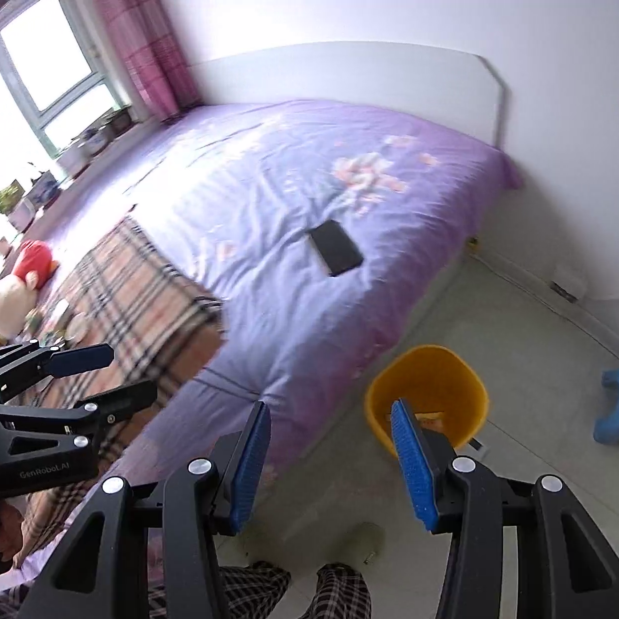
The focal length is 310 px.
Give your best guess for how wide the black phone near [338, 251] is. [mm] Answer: For the black phone near [338, 251], the width is 73mm.
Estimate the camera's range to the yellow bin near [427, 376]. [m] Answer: The yellow bin near [427, 376] appears at a camera distance of 0.695m.
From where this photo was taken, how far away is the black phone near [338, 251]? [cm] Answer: The z-distance from the camera to the black phone near [338, 251] is 60.5cm.
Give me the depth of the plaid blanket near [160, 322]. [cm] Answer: The plaid blanket near [160, 322] sits 26.9cm from the camera.
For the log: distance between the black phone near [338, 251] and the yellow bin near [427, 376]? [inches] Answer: The direct distance between the black phone near [338, 251] and the yellow bin near [427, 376] works out to 13.8in.
